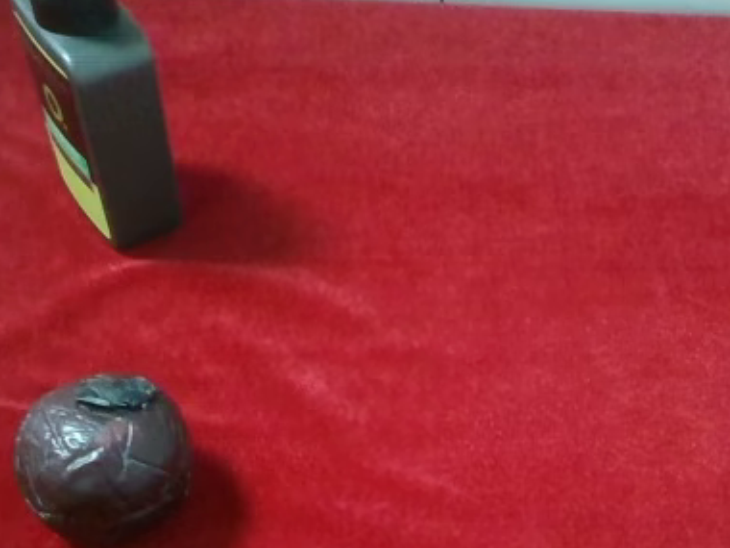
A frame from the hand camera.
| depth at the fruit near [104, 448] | 38.8 cm |
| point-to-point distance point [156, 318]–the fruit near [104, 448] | 11.6 cm |
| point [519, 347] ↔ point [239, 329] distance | 11.9 cm |
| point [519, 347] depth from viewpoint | 48.4 cm |
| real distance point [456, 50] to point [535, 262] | 16.1 cm |
